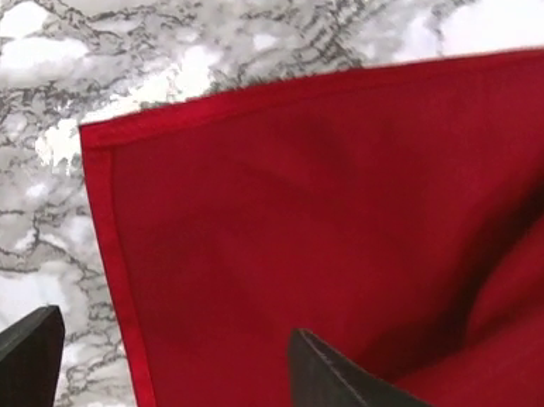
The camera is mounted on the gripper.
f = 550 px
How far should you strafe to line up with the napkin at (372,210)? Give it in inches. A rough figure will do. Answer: 3 inches to the right
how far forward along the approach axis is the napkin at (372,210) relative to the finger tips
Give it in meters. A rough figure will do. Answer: approx. 0.06 meters
